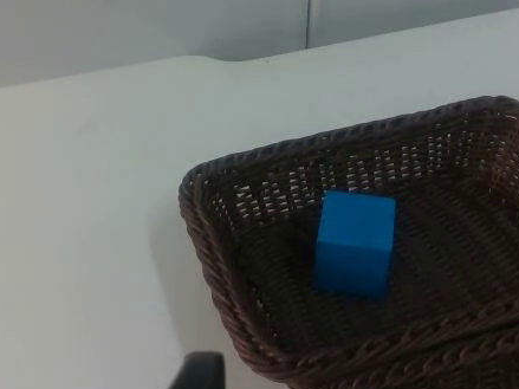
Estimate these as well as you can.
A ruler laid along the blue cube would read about 6.9 centimeters.
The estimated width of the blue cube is 4.8 centimeters.
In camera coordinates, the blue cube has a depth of 47.9 centimeters.
